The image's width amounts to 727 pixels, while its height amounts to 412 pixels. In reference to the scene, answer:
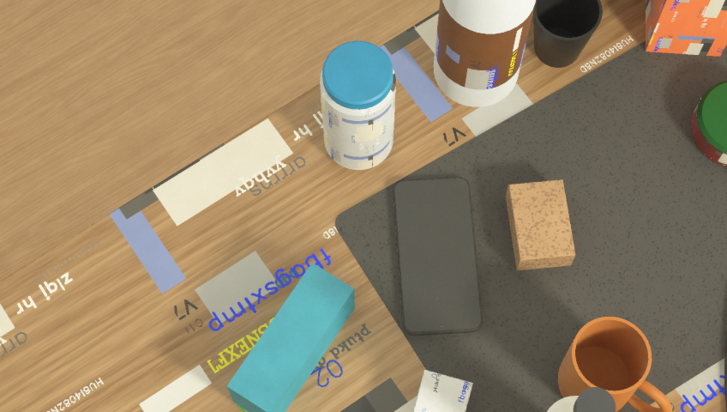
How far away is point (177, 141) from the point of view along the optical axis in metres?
2.064

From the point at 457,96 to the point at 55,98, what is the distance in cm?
93.6

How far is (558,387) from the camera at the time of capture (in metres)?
1.259

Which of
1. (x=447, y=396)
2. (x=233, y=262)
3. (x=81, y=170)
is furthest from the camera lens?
(x=81, y=170)

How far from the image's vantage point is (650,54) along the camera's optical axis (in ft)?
4.548

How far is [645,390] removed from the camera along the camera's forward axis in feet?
3.860

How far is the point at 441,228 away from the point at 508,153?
10.9cm

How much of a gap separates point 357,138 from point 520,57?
0.186 metres

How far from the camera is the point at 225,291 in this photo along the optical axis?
1.296 meters

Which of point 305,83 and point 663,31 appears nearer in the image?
point 663,31

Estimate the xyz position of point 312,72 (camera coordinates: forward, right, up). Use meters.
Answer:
(2.106, -0.080, 0.210)

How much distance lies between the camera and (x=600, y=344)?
1262 millimetres

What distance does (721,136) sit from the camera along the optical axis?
51.72 inches

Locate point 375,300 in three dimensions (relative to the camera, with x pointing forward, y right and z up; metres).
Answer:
(1.292, 0.012, -0.091)

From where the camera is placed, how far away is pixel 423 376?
1226 millimetres

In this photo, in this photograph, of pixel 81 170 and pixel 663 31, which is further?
pixel 81 170

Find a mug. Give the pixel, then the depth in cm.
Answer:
(611,364), 126.3 cm

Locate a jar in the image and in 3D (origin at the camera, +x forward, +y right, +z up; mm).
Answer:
[357, 105], at (1202, -5, 90)

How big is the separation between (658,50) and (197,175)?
1.610ft
